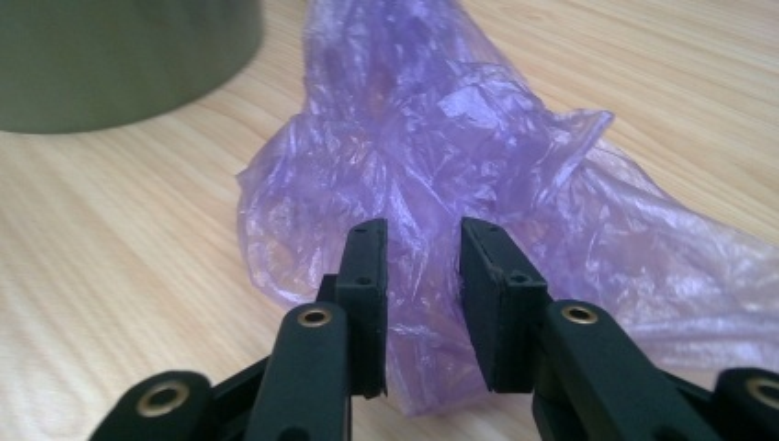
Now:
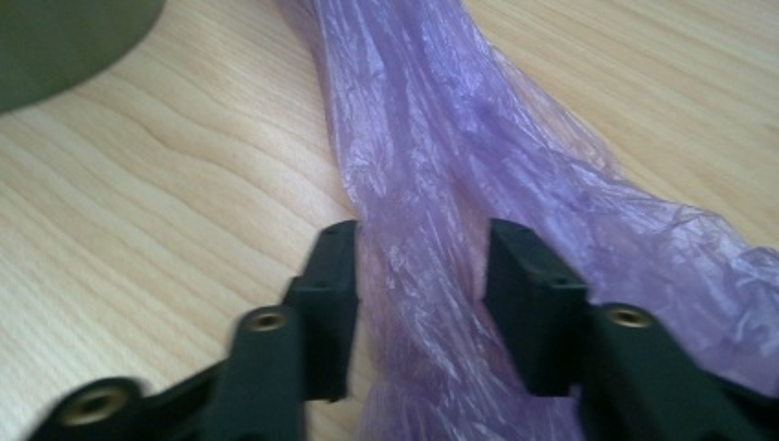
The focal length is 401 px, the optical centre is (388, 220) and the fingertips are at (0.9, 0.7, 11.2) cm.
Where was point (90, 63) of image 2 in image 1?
[210, 81]
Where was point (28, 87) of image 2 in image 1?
[167, 98]
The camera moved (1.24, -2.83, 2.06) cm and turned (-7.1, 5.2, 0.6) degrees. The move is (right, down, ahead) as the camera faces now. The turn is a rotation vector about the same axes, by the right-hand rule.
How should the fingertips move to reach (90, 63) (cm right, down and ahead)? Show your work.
Same point in image 1: (210, 81)
Lens distortion: small
With the camera's turn undone = (210, 81) rotated by (7.1, -5.2, -0.6) degrees = (151, 16)
Shift in x = 151 - 90 = 61 px
Pixels from centre = 151 - 388 = -237 px
Depth = (focal length * move right - pixels from centre * move ahead) / shift = (401 * 1.24 - (-237) * 2.06) / 61 = (497.24 - (-488.22)) / 61 = 985.46 / 61 = 16.2 cm
Right of the camera: about -12.2 cm
Down from the camera: about -6.4 cm
Offset = (right, down, depth) - fingertips = (-12.2, -6.4, 16.2) - (0.9, 0.7, 11.2) = (-13.1, -7.1, 5.0) cm
Would the fingertips close on that exact spot? no
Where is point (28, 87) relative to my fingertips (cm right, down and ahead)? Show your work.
Same point in image 1: (167, 98)
Lens distortion: small
With the camera's turn undone = (167, 98) rotated by (7.1, -5.2, -0.6) degrees = (103, 35)
Shift in x = 103 - 28 = 75 px
Pixels from centre = 103 - 388 = -285 px
Depth = (focal length * move right - pixels from centre * move ahead) / shift = (401 * 1.24 - (-285) * 2.06) / 75 = (497.24 - (-587.1)) / 75 = 1084.34 / 75 = 14.5 cm
Right of the camera: about -13.2 cm
Down from the camera: about -4.8 cm
Offset = (right, down, depth) - fingertips = (-13.2, -4.8, 14.5) - (0.9, 0.7, 11.2) = (-14.1, -5.5, 3.3) cm
Would the fingertips close on that exact spot? no
